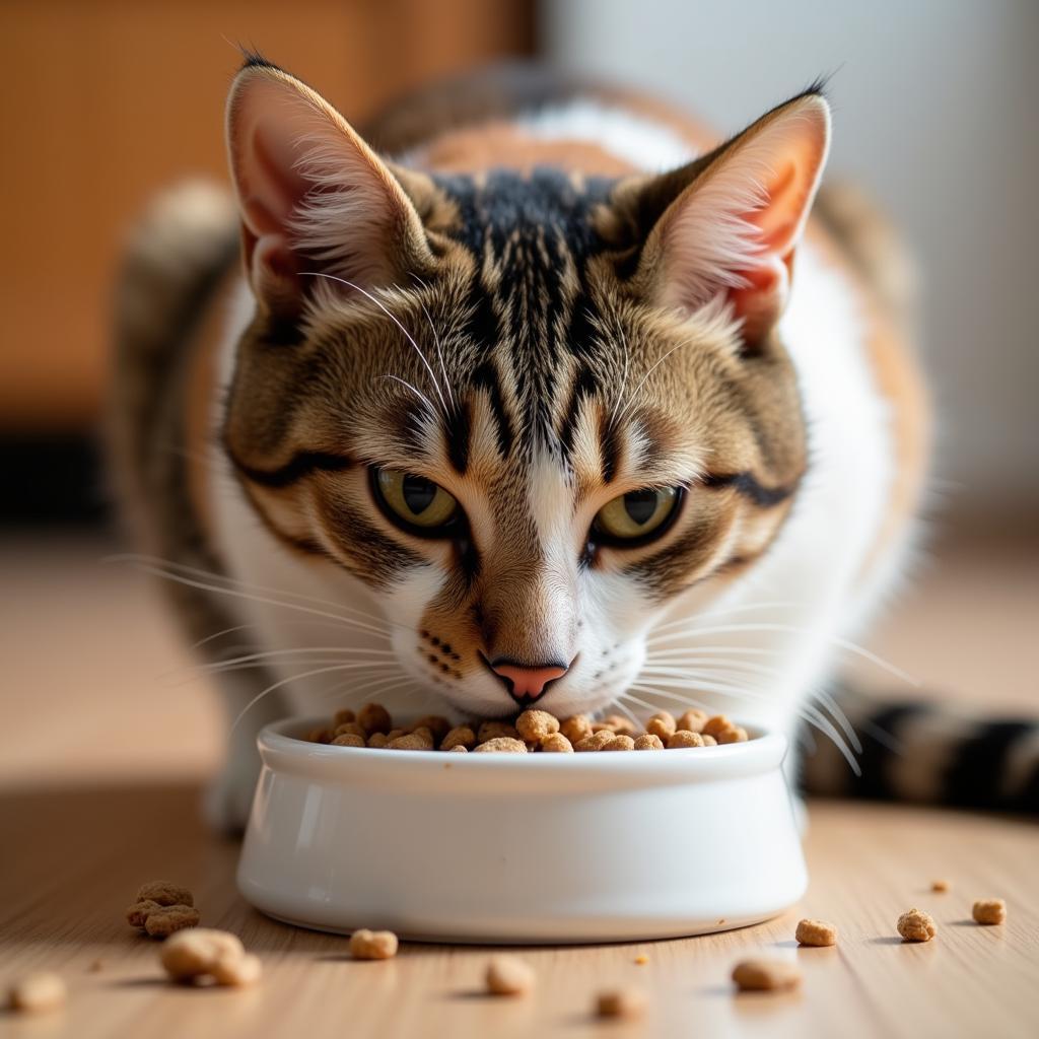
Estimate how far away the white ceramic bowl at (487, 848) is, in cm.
42.0
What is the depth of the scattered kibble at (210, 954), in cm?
39.6
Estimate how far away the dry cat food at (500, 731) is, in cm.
45.1
